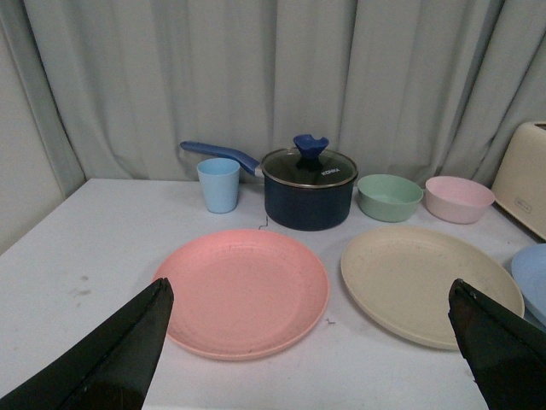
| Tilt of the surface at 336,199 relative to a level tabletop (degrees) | 84° |
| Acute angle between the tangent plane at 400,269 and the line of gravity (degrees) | 89° |
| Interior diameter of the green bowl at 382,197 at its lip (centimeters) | 11.3 cm |
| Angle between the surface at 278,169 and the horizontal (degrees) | 3° |
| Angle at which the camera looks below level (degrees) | 30° |
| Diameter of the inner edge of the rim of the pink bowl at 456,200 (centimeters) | 11.8 cm |
